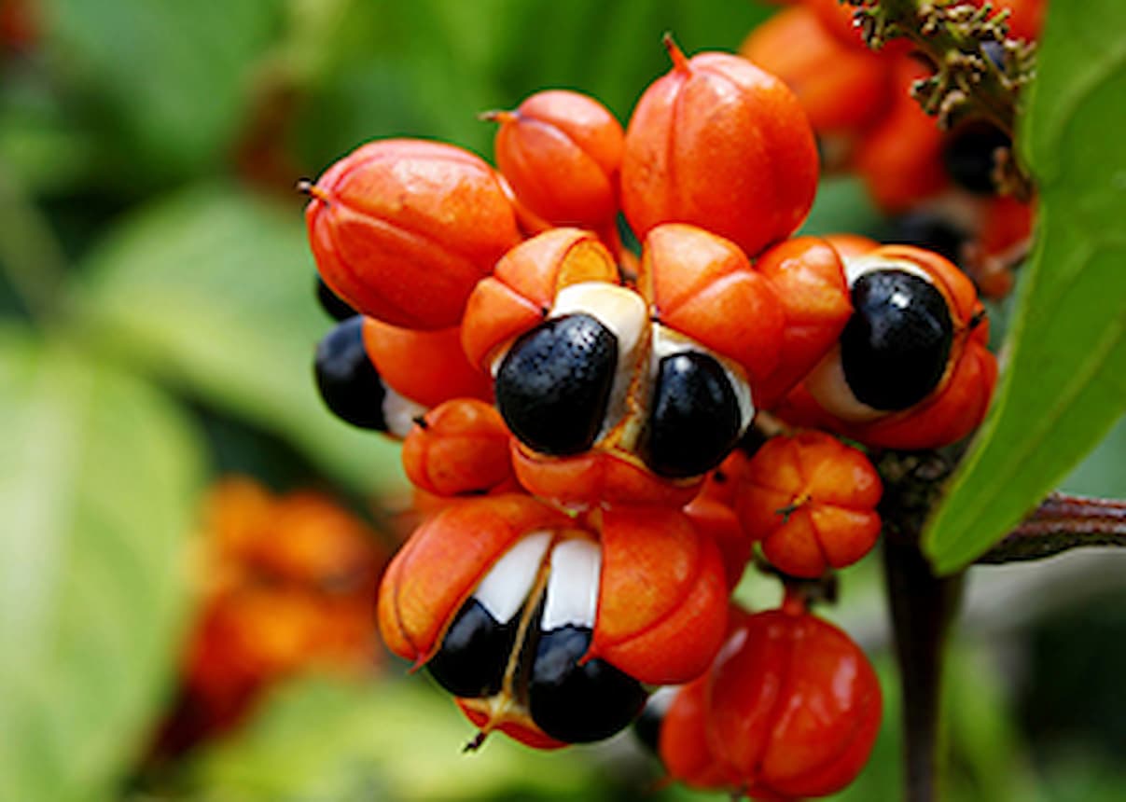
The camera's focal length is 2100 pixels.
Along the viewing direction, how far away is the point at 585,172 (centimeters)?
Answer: Roughly 18.9 cm.
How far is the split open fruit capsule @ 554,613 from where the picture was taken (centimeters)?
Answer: Roughly 18.0 cm.
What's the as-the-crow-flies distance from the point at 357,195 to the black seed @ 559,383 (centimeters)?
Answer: Roughly 2.8 cm.
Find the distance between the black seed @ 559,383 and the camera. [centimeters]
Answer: Roughly 16.6 cm.
